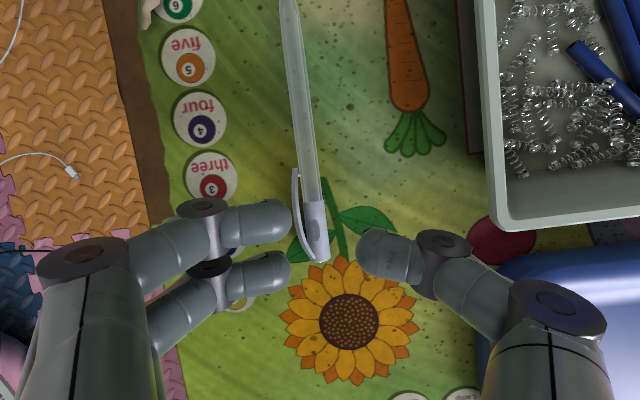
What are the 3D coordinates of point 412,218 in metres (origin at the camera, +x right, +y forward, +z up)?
(0.045, 0.142, -0.009)

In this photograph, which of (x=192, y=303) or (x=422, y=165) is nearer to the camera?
(x=192, y=303)

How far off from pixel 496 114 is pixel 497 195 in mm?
29

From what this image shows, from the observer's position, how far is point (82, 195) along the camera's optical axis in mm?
461

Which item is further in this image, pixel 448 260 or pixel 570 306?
pixel 448 260

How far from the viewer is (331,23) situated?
0.432 ft

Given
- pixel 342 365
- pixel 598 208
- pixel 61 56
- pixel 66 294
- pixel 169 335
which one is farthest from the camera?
pixel 61 56

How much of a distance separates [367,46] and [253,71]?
0.174ft

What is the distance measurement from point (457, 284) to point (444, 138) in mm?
74

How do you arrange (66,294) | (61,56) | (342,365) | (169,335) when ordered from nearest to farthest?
(66,294) → (169,335) → (342,365) → (61,56)

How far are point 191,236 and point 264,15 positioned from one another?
0.346ft

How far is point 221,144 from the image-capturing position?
0.459 ft

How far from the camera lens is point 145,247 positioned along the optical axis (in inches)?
2.98

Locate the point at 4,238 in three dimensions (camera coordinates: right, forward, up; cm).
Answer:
(-50.9, 47.3, -6.2)

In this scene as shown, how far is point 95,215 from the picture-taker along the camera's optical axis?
1.525 ft

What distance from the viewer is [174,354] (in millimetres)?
493

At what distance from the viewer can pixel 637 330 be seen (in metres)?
0.132

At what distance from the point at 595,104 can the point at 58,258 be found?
191mm

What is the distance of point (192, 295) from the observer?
0.093m

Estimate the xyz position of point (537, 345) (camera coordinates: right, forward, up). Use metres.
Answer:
(0.046, 0.062, -0.031)

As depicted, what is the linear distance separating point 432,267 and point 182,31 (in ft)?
0.478

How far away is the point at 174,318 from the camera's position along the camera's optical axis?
8.7cm
